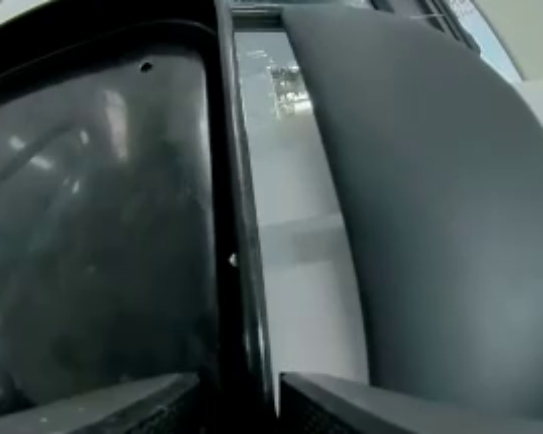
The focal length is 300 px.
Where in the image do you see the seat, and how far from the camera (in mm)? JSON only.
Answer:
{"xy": [33, 251], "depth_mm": 128}

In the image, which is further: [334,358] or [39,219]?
[334,358]

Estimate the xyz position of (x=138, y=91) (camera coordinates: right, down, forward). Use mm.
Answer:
(-69, -67, 144)

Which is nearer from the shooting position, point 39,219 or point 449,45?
point 39,219

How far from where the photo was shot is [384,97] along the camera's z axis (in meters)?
0.185

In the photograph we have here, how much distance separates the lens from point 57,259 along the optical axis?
127mm

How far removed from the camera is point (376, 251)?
0.539ft

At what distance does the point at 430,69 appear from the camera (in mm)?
194

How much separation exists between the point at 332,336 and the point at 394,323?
0.102 metres

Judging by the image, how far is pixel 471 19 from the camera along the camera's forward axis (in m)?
0.532

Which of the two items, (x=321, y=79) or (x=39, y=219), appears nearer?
(x=39, y=219)

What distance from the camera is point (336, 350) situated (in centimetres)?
24.0

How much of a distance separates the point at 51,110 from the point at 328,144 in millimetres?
166

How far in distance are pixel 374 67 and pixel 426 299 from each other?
149 millimetres

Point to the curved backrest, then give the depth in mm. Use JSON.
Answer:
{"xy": [435, 210], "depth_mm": 166}

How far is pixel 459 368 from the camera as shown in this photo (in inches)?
5.61

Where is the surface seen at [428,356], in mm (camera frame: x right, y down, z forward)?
(83, 72, 145)

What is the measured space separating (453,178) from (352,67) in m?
0.095

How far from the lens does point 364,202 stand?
0.563ft
